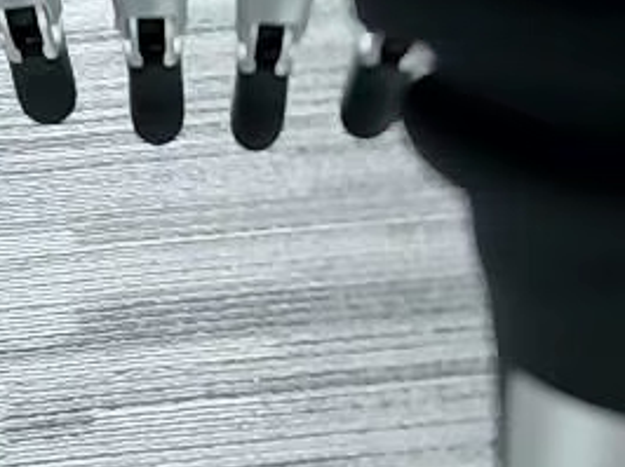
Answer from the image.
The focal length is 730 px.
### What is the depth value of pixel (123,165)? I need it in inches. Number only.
20.6

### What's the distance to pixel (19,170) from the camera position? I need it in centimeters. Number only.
51.4

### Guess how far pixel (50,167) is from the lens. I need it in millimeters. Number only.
517

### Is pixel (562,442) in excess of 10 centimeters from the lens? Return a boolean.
false

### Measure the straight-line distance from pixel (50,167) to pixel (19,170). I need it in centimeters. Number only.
2.1

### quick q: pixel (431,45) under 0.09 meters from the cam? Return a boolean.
true

